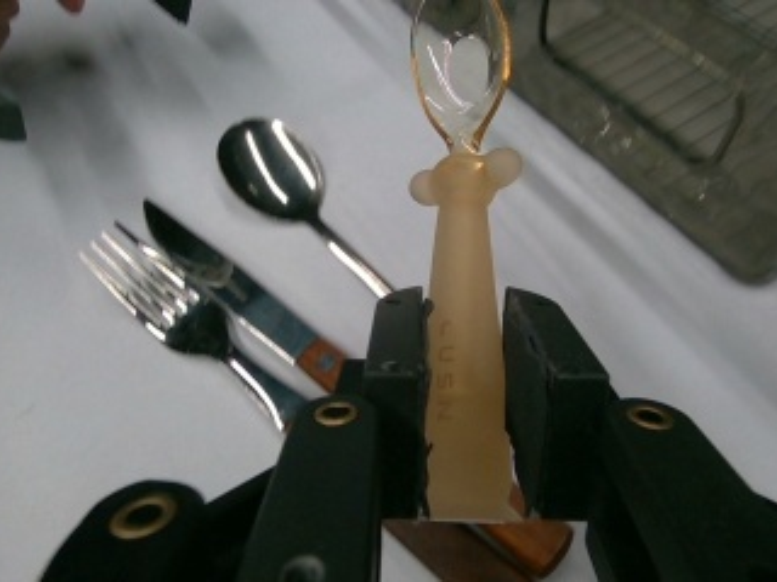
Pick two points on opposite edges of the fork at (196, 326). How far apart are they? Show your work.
Physical size ≈ 2.0 cm
Edge pixels: (176, 349), (215, 306)
Apparent size = √((215 − 176)² + (349 − 306)²) = 58 px
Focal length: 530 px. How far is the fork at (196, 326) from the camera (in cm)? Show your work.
Distance = focal length × physical size / apparent size = 530 × 2.0 / 58 = 18.3 cm
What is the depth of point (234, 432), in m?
0.172
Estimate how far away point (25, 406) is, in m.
0.186
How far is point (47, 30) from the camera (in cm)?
31.1
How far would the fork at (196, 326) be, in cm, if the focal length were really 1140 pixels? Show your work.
Distance = focal length × physical size / apparent size = 1140 × 2.0 / 58 = 39.3 cm
